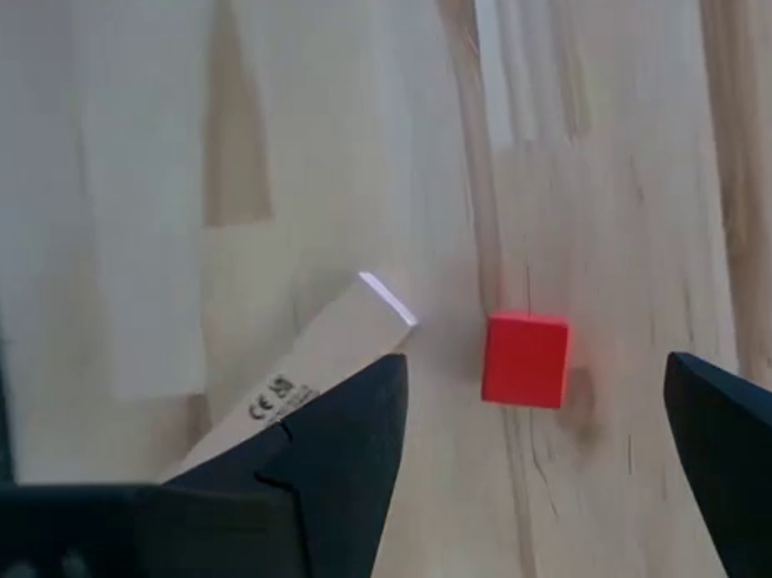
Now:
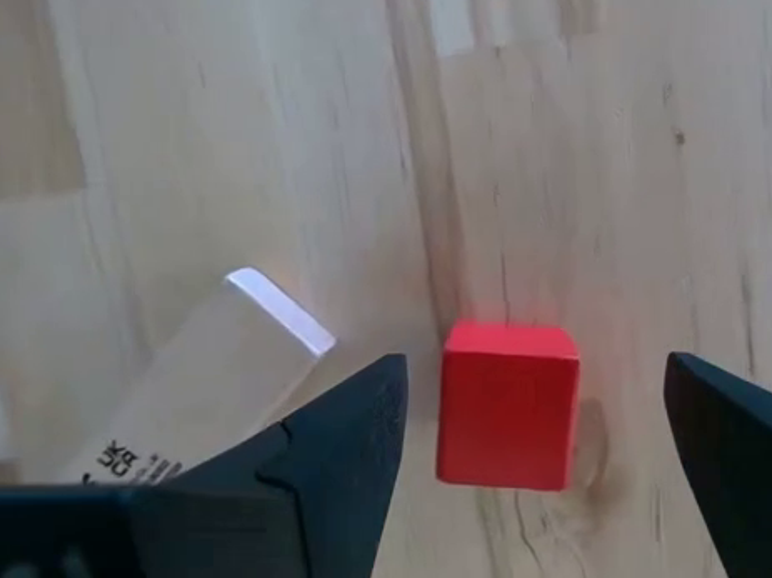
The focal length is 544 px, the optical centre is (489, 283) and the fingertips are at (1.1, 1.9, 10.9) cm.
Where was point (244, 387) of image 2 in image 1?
[363, 343]
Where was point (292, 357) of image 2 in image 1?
[394, 326]
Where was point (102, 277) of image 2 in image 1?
[276, 274]
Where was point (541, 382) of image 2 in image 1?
[548, 346]
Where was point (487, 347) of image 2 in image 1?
[516, 324]
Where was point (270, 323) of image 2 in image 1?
[382, 305]
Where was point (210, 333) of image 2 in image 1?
[346, 308]
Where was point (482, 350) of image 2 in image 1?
[512, 326]
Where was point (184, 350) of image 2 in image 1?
[329, 318]
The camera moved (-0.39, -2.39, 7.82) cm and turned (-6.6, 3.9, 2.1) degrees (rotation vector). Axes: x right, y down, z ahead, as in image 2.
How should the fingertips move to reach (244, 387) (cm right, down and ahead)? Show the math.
Same point in image 1: (363, 343)
Lens distortion: small
With the camera's turn undone = (363, 343) rotated by (6.6, -3.9, -2.1) degrees = (325, 286)
Shift in y = 286 - 387 = -101 px
Pixels from centre = 286 - 283 = 3 px
Depth = (focal length * move down - pixels from centre * move ahead) / shift = (544 * (-2.39) - 3 * 7.82) / (-101) = (-1300.16 - 23.46) / (-101) = -1323.62 / (-101) = 13.1 cm
Right of the camera = (x - centre x) * depth / focal length = (244 - 489) * 13.1 / 544 = -5.9 cm
Down from the camera = (y - centre y) * depth / focal length = (387 - 283) * 13.1 / 544 = 2.5 cm
Offset = (right, down, depth) - fingertips = (-5.9, 2.5, 13.1) - (1.1, 1.9, 10.9) = (-7.0, 0.6, 2.2) cm
Between the fingers? no
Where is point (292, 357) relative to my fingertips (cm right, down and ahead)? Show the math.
Same point in image 1: (394, 326)
Lens distortion: small
With the camera's turn undone = (394, 326) rotated by (6.6, -3.9, -2.1) degrees = (356, 268)
Shift in y = 268 - 357 = -89 px
Pixels from centre = 268 - 283 = -15 px
Depth = (focal length * move down - pixels from centre * move ahead) / shift = (544 * (-2.39) - (-15) * 7.82) / (-89) = (-1300.16 - (-117.3)) / (-89) = -1182.86 / (-89) = 13.3 cm
Right of the camera = (x - centre x) * depth / focal length = (292 - 489) * 13.3 / 544 = -4.8 cm
Down from the camera = (y - centre y) * depth / focal length = (357 - 283) * 13.3 / 544 = 1.8 cm
Offset = (right, down, depth) - fingertips = (-4.8, 1.8, 13.3) - (1.1, 1.9, 10.9) = (-5.9, -0.1, 2.4) cm
Between the fingers? no
